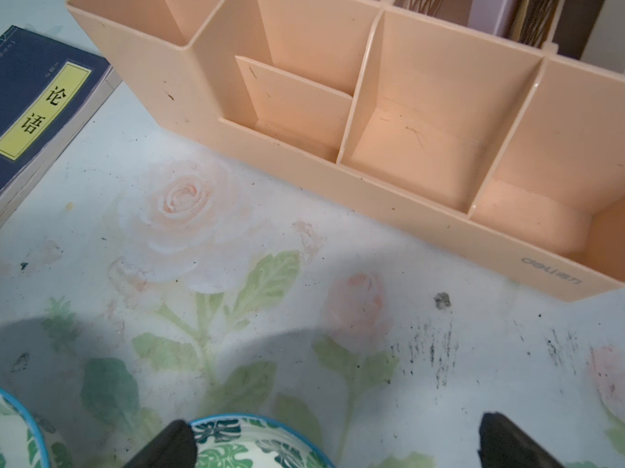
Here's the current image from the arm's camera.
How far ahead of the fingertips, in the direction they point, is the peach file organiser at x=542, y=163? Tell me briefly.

5 in along the approach axis.

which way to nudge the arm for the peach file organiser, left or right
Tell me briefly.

I'd say right.

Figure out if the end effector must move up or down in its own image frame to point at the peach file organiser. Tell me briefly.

The gripper should go up.

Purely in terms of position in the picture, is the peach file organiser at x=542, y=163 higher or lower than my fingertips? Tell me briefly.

The peach file organiser at x=542, y=163 is higher in the picture.

